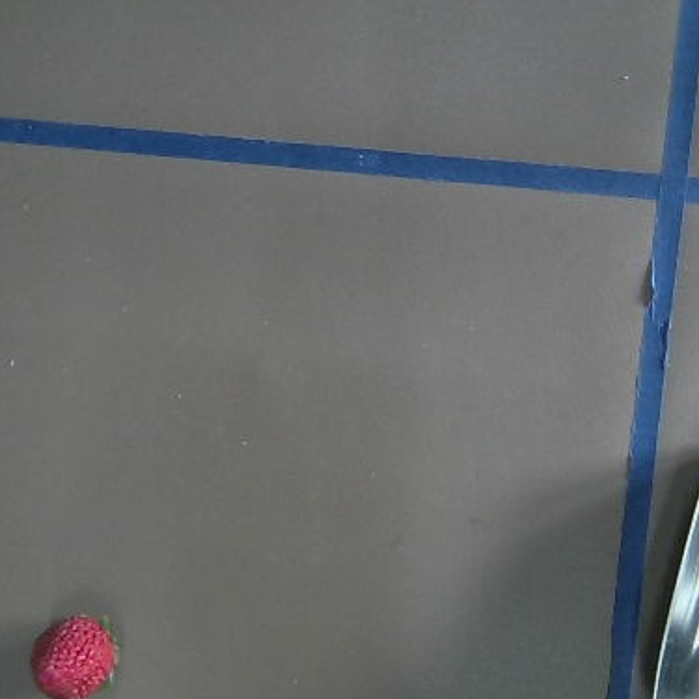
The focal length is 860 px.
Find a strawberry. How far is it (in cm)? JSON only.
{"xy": [77, 651], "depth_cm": 32.6}
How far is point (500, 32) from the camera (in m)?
0.339
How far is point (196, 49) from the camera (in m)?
0.348
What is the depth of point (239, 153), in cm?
34.7
